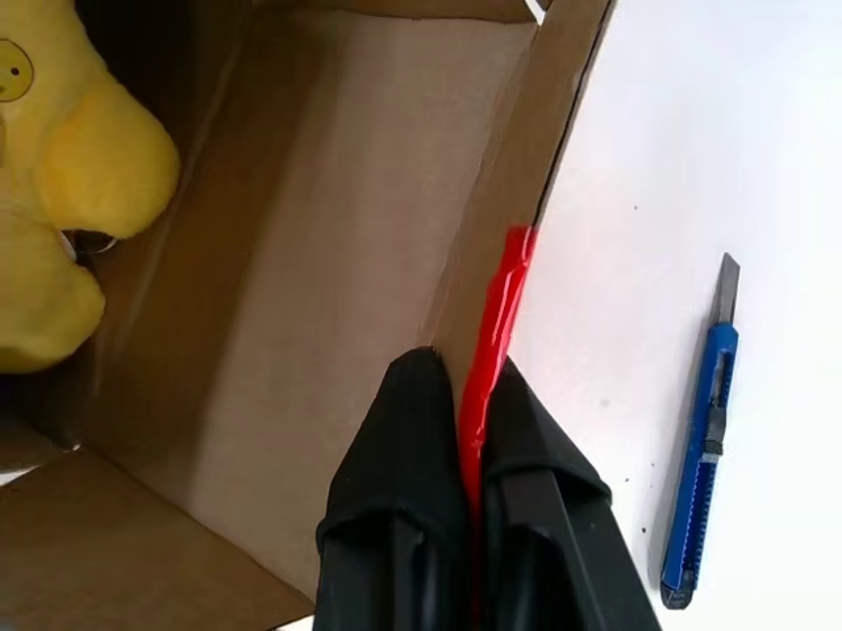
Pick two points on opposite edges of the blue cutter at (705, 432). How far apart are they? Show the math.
Actual span ≈ 1.6 cm
Edge pixels: (688, 429), (723, 436)
Apparent span = √((723 − 688)² + (436 − 429)²) = 36 px
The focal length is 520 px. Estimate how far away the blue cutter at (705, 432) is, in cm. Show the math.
Depth = focal length × actual span / apparent span = 520 × 1.6 / 36 = 23.1 cm
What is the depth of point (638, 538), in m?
0.226
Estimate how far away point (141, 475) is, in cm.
16.1
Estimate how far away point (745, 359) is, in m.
0.239
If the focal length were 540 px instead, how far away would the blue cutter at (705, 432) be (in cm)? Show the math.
Depth = focal length × actual span / apparent span = 540 × 1.6 / 36 = 24.0 cm
